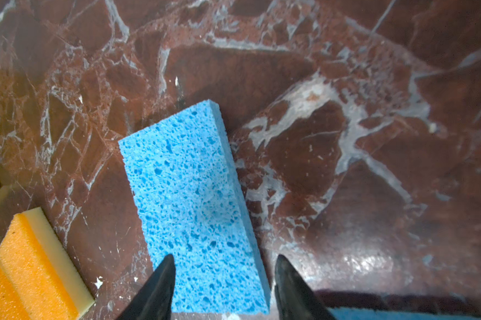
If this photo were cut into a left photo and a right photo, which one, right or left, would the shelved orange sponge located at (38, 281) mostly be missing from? right
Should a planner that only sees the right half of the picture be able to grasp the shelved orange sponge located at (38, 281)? no
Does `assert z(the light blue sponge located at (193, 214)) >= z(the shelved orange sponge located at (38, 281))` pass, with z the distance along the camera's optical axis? no
